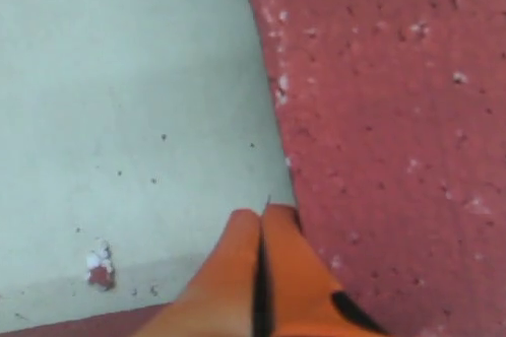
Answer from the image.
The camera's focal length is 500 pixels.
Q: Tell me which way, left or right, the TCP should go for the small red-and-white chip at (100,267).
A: Left.
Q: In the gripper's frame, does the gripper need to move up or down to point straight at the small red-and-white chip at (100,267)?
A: Down.
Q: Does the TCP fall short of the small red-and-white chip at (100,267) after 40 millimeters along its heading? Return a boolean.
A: False
